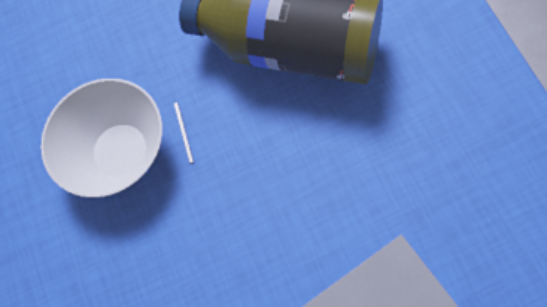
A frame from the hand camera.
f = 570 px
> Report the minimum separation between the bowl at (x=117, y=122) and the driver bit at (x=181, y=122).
2 centimeters.
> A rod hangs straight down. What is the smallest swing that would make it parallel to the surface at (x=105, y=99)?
36 degrees.
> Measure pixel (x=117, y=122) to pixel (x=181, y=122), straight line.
5 centimeters.
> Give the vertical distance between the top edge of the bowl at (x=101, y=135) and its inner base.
3 centimeters.
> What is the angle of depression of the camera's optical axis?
68 degrees.
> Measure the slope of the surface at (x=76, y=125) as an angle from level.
53 degrees.
